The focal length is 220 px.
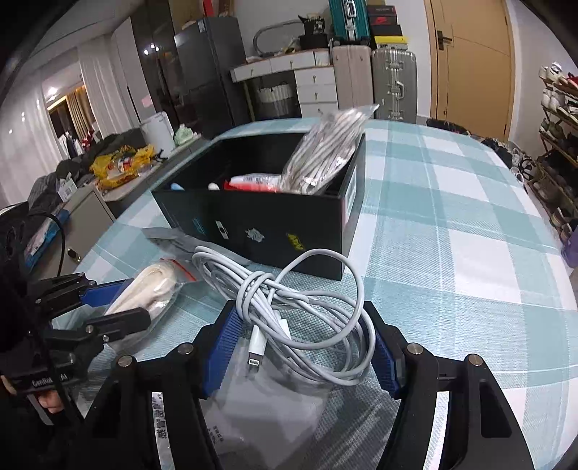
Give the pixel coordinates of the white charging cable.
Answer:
(289, 307)

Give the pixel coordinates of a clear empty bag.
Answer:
(267, 405)

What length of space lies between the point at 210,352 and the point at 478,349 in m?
0.17

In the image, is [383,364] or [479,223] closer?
[383,364]

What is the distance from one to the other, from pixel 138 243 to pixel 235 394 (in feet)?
0.79

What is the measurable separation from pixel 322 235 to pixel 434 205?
0.529 feet

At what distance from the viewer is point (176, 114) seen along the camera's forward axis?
217.3cm

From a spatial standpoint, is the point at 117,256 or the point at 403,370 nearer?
the point at 403,370

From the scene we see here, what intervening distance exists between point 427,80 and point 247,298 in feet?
7.82

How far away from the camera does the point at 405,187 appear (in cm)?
24.0

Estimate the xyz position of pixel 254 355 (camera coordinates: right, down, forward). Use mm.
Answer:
(-23, 54, 104)

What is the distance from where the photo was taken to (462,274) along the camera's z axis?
149mm

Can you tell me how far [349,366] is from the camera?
4.39 inches

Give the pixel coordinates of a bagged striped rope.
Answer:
[325,152]

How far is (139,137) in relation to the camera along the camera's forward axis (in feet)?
4.29

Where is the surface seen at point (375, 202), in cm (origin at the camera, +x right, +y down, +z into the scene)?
(8.1, -5.2, 22.6)

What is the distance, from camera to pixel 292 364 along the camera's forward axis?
11.1 cm

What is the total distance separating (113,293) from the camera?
13.6 cm

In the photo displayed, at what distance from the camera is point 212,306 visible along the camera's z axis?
0.17 meters

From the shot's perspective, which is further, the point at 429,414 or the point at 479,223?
the point at 479,223
